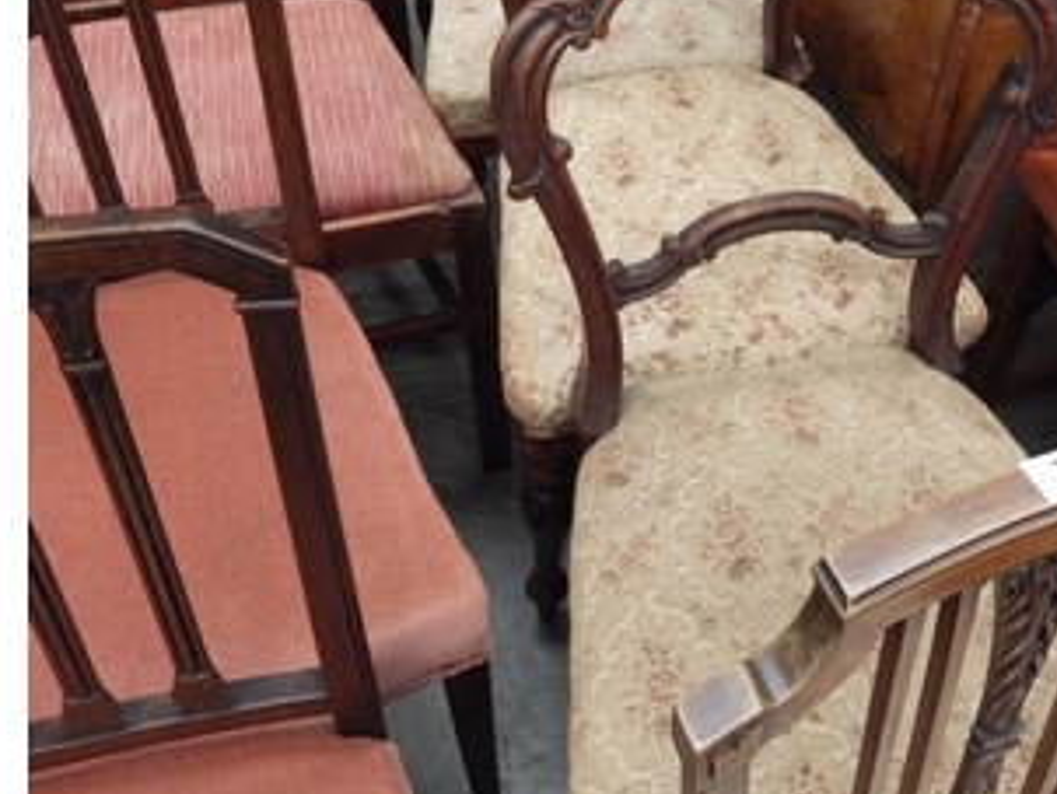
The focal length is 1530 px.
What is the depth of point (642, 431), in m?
1.19
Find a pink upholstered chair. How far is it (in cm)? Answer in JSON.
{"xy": [225, 673], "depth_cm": 99.5}
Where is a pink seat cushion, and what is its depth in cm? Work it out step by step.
Location: (243, 498)
Edges: (29, 372), (488, 645)
Size in the image = √((488 - 29)² + (645 - 372)²) = 534 px
True size ≈ 37.9 cm
Distance = focal length · true size / size in the image = 1530 · 37.9 / 534 = 108.6 cm
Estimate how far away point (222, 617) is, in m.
1.02
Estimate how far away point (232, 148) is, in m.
1.34
